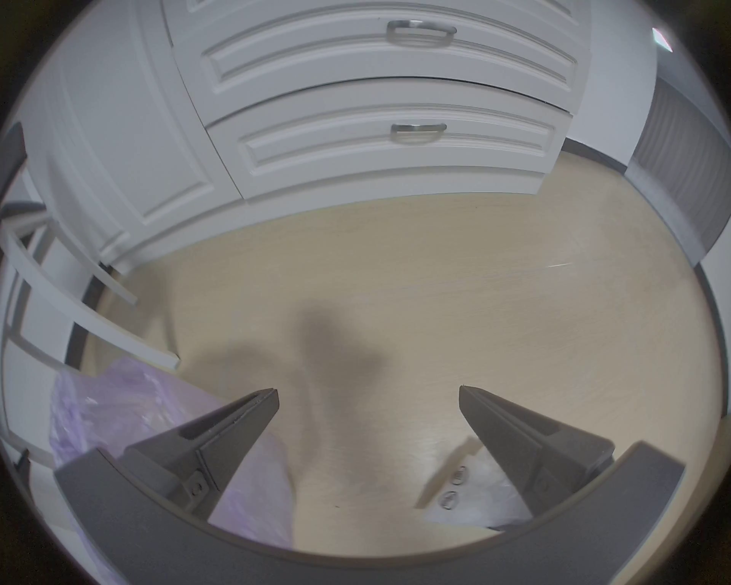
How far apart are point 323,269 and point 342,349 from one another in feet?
0.51

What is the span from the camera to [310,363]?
0.28 meters

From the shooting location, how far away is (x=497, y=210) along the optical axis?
409 mm

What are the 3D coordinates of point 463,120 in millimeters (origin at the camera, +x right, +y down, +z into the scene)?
(192, -337, 286)

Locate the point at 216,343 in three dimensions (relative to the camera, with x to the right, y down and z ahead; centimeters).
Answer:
(-27.7, 9.4, 30.6)

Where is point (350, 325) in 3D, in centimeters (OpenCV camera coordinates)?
(-2.2, 5.0, 30.0)

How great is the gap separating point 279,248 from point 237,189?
17.5 centimetres

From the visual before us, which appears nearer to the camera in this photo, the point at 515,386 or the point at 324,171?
the point at 515,386

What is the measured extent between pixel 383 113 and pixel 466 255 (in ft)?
1.01

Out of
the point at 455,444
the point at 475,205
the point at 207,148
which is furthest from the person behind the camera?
the point at 475,205

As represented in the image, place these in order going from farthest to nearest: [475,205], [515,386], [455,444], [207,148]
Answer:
[475,205] → [207,148] → [515,386] → [455,444]

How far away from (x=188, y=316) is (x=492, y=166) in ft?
2.55

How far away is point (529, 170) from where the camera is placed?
36.7cm

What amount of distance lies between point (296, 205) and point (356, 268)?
0.798 ft

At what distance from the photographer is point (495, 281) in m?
0.31

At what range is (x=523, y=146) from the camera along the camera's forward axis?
1.039ft

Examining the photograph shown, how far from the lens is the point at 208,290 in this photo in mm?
373

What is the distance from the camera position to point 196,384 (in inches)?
10.47

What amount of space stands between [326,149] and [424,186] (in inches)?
9.50

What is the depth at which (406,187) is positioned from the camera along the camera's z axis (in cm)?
43.3

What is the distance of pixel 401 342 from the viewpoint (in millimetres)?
278

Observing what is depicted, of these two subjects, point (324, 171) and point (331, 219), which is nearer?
point (324, 171)

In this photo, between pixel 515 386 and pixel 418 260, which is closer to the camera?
pixel 515 386
